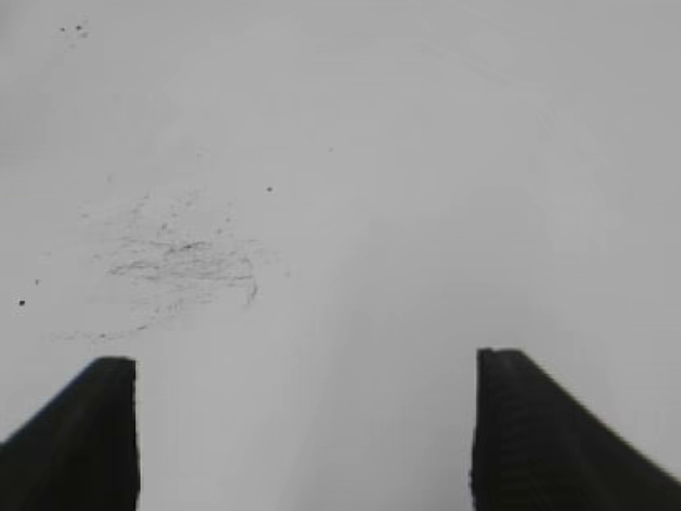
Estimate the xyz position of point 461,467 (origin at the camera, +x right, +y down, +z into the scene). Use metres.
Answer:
(0.052, 0.092, 0.354)

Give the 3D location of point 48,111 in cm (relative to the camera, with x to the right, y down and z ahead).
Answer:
(-16.4, -8.1, 45.4)

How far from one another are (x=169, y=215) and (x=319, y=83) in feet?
0.420

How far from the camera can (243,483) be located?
343 millimetres

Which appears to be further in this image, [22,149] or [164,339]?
[22,149]

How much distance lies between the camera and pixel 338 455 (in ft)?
1.159

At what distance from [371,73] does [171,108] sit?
0.398ft

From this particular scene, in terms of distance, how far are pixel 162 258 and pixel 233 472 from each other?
11.6 centimetres

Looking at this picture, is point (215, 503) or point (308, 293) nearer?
point (215, 503)

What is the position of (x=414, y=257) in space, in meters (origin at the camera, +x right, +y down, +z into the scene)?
(0.038, 0.001, 0.415)

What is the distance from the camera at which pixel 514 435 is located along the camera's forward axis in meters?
0.101

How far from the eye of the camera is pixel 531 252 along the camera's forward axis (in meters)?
0.422

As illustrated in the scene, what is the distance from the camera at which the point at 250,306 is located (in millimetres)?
392

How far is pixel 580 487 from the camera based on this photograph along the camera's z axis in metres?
0.084

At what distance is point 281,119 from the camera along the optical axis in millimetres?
463

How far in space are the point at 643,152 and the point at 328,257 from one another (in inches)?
7.68

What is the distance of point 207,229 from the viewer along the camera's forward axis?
416 mm

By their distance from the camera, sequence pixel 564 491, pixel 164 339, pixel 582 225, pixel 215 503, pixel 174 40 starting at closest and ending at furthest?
pixel 564 491 < pixel 215 503 < pixel 164 339 < pixel 582 225 < pixel 174 40

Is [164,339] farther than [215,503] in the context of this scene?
Yes

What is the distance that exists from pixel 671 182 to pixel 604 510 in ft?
1.352

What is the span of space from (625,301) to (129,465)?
342 mm

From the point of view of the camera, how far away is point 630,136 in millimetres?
473

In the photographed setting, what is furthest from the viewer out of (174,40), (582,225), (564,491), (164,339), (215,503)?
(174,40)
